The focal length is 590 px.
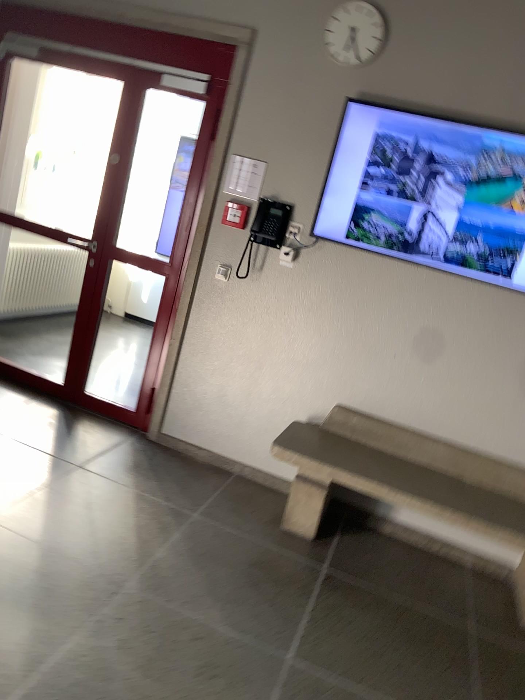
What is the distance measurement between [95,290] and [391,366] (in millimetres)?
1894

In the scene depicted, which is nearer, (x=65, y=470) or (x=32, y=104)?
(x=65, y=470)

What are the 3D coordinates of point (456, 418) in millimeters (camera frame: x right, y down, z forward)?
(1038, 379, 3150)

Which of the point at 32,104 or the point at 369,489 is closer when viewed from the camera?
the point at 369,489

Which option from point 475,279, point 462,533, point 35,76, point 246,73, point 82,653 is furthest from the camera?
point 35,76

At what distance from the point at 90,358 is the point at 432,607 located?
2.69 meters

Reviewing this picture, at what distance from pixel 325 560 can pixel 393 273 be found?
5.00 ft

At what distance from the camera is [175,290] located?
11.5 ft

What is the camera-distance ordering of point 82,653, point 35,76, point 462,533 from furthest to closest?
1. point 35,76
2. point 462,533
3. point 82,653

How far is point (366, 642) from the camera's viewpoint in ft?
7.76

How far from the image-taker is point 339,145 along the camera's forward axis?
311 cm

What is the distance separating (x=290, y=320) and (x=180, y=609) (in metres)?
1.67

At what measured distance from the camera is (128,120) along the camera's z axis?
3.53 m

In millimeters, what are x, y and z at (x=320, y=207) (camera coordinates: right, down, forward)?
(308, -768, 3205)

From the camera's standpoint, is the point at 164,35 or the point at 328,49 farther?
the point at 164,35

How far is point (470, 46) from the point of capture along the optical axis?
9.53 ft

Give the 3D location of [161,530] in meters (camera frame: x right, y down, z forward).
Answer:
(-0.48, 0.85, 2.73)

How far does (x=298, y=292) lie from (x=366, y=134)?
0.91 m

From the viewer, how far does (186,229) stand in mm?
3465

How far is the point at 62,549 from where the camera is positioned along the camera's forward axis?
2.41m

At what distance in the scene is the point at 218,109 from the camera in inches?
130

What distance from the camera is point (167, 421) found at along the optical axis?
12.0 ft

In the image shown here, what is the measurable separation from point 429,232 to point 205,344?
4.70ft
